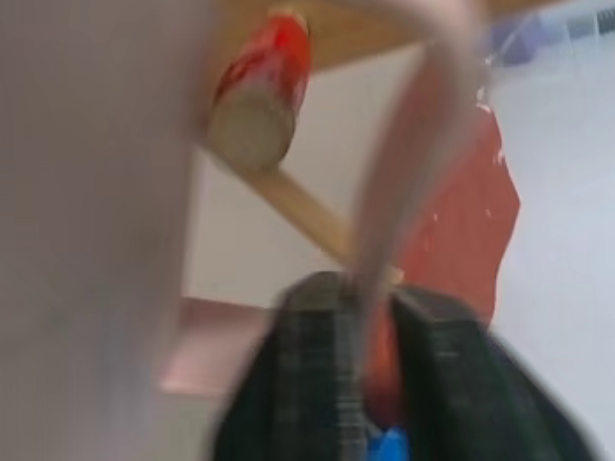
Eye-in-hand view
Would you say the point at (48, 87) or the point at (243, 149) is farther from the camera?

the point at (243, 149)

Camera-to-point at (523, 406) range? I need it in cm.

around 7.1 cm

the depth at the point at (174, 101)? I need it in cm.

around 8.9 cm

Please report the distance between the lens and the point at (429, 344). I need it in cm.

around 7.8 cm

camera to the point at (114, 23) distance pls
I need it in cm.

around 7.7 cm

